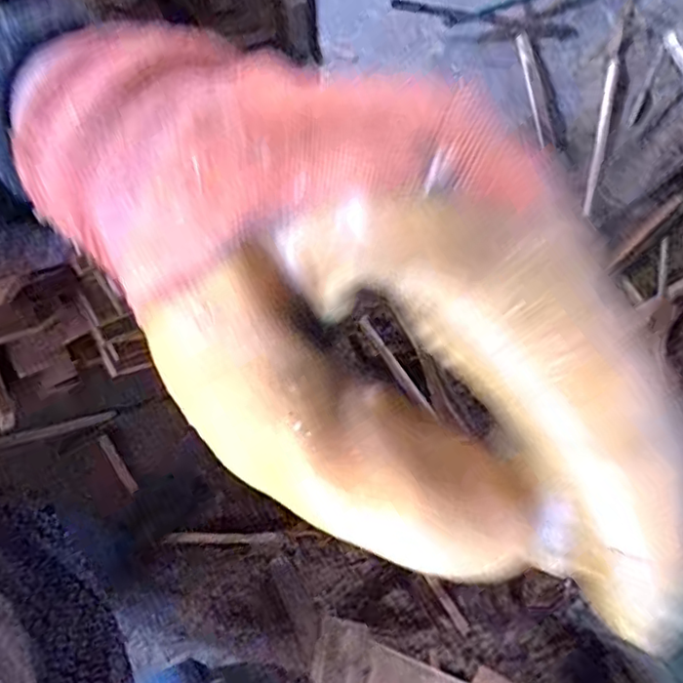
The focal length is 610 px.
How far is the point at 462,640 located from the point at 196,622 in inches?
20.75

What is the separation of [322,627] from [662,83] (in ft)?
5.659

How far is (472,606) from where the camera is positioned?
1.214 metres

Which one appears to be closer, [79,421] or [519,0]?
[79,421]

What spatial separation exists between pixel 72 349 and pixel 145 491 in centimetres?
36.9

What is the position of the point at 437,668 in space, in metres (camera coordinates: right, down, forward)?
(0.182, 0.620, 1.153)

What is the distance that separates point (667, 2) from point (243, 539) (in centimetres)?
203.6

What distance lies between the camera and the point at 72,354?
107.9 centimetres

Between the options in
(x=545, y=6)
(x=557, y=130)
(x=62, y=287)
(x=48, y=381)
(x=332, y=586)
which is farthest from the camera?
(x=545, y=6)

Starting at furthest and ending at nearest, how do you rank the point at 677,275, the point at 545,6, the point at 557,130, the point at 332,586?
the point at 545,6 → the point at 557,130 → the point at 677,275 → the point at 332,586

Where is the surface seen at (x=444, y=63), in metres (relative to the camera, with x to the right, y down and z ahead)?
(0.312, -0.842, 1.847)

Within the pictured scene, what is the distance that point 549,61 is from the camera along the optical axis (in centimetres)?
180.7

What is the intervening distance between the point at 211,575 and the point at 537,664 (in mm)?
664

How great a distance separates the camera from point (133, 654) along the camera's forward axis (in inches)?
46.22

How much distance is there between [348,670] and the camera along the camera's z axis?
3.732 ft

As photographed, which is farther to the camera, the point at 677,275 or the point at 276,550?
the point at 677,275

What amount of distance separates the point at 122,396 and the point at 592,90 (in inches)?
59.62

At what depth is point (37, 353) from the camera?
1040 millimetres

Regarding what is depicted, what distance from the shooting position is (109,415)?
1.253 meters

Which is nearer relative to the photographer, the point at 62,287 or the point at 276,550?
the point at 62,287

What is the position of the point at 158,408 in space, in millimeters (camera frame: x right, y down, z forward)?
(-382, 139, 1271)

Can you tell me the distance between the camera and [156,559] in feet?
3.990

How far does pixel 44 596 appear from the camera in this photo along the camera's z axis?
620mm
